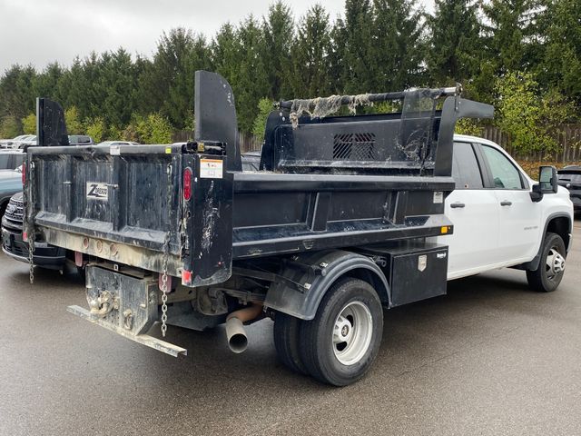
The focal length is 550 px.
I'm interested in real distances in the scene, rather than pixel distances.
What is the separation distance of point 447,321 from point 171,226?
12.7 feet

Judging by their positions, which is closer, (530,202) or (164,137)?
(530,202)

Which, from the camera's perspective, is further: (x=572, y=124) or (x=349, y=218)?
(x=572, y=124)

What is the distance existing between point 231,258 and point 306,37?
32.1 m

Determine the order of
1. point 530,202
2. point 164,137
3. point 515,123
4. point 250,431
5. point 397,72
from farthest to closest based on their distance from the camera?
point 164,137 → point 397,72 → point 515,123 → point 530,202 → point 250,431

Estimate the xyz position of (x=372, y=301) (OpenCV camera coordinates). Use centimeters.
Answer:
(66, 66, 442)

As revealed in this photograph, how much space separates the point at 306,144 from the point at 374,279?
7.32ft

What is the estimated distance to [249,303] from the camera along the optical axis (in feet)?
14.8

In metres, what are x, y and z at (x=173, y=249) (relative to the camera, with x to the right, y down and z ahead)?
(-0.70, 0.19, 3.34)

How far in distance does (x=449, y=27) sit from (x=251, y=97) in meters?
12.1

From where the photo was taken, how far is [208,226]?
129 inches

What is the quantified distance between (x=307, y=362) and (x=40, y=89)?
6023 centimetres

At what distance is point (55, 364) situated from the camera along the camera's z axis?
4637 millimetres

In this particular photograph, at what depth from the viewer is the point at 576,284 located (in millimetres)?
7980

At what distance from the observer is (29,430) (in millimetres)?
3545

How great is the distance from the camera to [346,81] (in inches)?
1300

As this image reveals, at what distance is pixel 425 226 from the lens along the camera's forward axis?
4859mm

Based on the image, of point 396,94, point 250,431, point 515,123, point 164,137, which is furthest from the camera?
point 164,137

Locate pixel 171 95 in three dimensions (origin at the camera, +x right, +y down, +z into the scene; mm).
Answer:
(-8921, -9125, 41375)

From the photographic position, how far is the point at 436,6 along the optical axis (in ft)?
101

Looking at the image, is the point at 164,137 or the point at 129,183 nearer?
the point at 129,183

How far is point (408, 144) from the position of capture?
5406 mm

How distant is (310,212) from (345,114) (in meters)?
2.85
